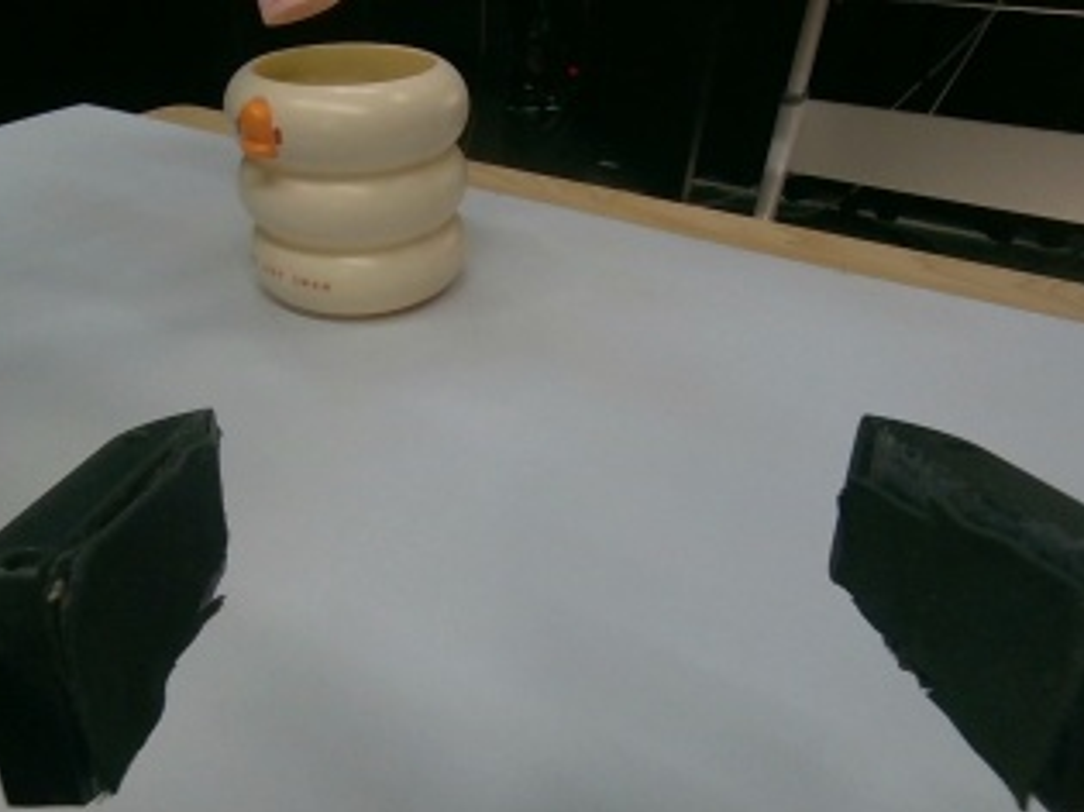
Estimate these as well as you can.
What's the distance to the cream holder at (349, 111) from the camera position? I need it in centimeters. Tell me briefly.
Answer: I'd say 28.1 centimeters.
How much jaw opening does the cream holder at (349, 111) require? I need it in centimeters. Tell me briefly.
Answer: About 9.4 centimeters across.
